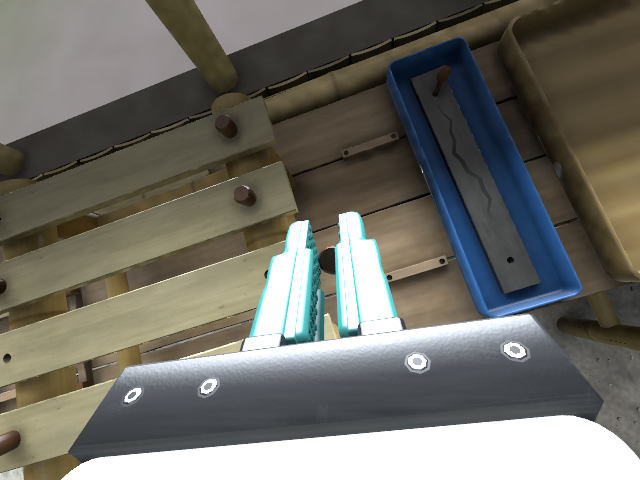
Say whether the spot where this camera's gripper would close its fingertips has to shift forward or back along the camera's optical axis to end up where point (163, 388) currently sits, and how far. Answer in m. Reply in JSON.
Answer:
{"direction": "back", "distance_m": 0.089}

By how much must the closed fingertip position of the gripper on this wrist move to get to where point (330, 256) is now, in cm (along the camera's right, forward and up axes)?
(0.1, -0.3, -0.8)

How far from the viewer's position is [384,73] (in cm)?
43.7

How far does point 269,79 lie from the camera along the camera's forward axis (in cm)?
45.8

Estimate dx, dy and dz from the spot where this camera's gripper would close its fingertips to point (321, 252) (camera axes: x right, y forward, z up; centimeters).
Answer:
(-0.4, -0.2, -0.6)

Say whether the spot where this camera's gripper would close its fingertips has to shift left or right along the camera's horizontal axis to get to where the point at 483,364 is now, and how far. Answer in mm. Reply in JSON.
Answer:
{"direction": "right", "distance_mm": 25}

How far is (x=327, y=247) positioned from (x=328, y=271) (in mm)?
12

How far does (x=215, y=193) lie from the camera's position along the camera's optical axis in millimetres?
248

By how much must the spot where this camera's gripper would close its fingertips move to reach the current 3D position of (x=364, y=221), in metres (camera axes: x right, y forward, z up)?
(0.056, 0.253, 0.026)

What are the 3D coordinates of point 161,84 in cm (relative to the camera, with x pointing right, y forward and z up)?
(-25.9, 48.6, 25.4)

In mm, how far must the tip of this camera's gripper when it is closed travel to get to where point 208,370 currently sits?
96

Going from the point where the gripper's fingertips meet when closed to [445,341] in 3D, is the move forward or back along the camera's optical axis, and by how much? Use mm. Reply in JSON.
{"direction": "back", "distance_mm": 93}

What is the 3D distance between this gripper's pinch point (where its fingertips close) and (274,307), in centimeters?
6.6

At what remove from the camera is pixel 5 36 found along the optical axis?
162.0 cm

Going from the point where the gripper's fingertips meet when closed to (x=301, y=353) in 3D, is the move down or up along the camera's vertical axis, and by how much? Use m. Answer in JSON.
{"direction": "down", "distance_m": 0.025}

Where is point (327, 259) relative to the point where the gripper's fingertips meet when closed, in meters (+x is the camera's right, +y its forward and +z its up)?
(-0.001, -0.003, -0.010)

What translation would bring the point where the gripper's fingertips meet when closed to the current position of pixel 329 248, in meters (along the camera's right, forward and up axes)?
(0.000, -0.003, -0.004)

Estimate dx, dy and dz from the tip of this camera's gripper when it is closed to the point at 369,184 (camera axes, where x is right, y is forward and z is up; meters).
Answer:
(0.064, 0.260, 0.077)
